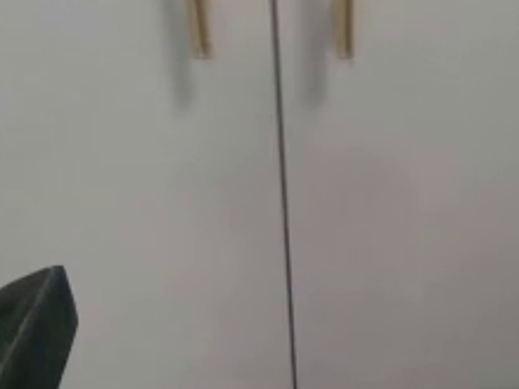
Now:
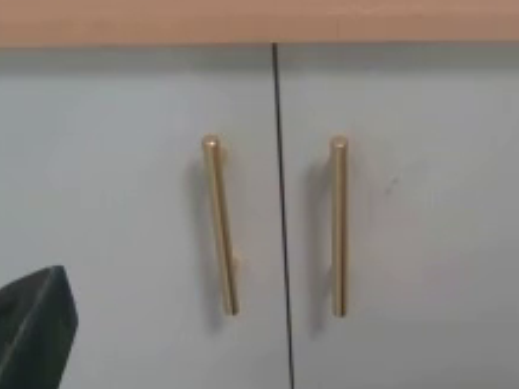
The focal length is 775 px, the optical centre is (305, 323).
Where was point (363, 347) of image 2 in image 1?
[372, 126]
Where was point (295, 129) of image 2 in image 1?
out of view
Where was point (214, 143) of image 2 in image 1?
out of view
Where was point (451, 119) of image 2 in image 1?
out of view
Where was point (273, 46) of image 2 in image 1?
out of view
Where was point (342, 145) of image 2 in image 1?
out of view
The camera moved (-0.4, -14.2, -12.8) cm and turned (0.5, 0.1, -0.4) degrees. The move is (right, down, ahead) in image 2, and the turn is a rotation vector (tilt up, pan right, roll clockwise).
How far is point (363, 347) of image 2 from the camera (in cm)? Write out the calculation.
In image 1: (372, 126)
Lens distortion: small
Corrected for the turn = (372, 126) rotated by (-0.5, -0.1, 0.4) degrees = (372, 134)
Shift in y = 134 - 347 = -213 px
Pixels from centre = 134 - 323 = -189 px
Depth = (focal length * move down - pixels from centre * move ahead) / shift = (775 * (-14.2) - (-189) * (-12.8)) / (-213) = (-11005 - 2419.2) / (-213) = -13424.2 / (-213) = 63.0 cm
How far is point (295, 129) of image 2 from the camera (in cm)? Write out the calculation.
In image 1: out of view, so can't triangulate
Estimated depth ≈ 48.5 cm
